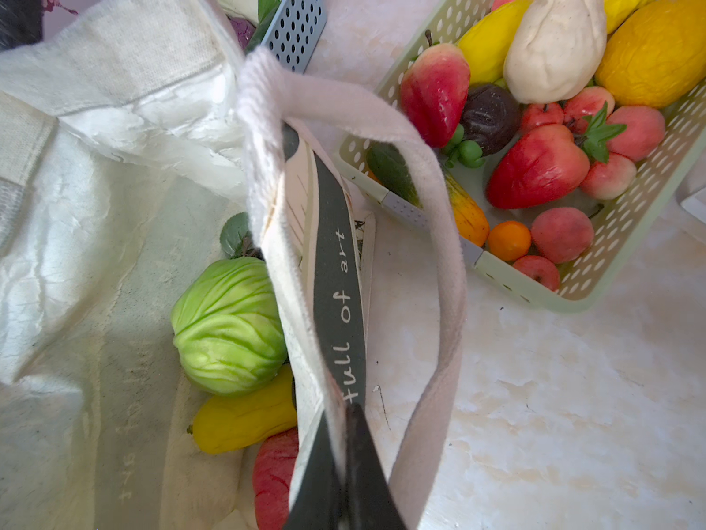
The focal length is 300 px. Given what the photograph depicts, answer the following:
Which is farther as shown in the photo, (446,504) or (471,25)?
(471,25)

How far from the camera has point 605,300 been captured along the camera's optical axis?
248mm

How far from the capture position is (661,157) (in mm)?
217

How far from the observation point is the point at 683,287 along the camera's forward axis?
23.8 centimetres

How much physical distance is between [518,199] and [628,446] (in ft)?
0.609

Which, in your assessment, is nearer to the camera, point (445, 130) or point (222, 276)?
point (222, 276)

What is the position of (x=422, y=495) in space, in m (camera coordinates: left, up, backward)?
(-0.022, -0.068, -0.099)

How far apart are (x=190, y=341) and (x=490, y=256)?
21.1cm

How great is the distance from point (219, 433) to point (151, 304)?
11.0cm

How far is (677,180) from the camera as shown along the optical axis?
18.4cm

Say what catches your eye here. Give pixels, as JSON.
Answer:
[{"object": "cream loop handle", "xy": [444, 275]}]

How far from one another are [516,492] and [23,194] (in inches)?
14.06

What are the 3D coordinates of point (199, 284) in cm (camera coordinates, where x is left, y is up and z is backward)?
(11.5, -1.3, -21.8)

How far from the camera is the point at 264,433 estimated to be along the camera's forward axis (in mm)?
248

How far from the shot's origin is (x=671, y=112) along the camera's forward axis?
0.246 metres

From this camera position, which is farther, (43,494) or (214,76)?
(43,494)

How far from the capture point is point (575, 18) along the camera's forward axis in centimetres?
20.9

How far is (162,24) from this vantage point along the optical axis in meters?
0.097
